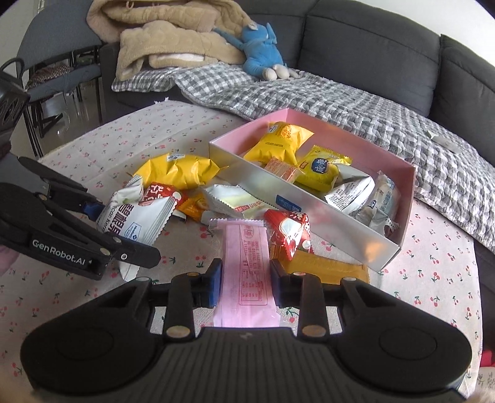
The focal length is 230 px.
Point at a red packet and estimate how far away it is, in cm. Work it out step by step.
Position in the image: (289, 227)
Endpoints: (284, 211), (295, 253)
Apparent size = √((295 - 284)² + (253 - 211)²) = 43 px
True size ≈ 4.0 cm
Distance = focal length · true size / apparent size = 230 · 4.0 / 43 = 21.4 cm
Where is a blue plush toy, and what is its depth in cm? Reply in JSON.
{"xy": [263, 63], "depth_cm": 66.6}
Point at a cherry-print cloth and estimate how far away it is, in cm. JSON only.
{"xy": [433, 273], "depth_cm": 20.7}
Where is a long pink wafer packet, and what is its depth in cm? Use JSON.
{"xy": [246, 304], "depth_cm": 11.5}
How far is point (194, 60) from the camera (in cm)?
66.6
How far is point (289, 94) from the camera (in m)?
0.456
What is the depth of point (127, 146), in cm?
36.7
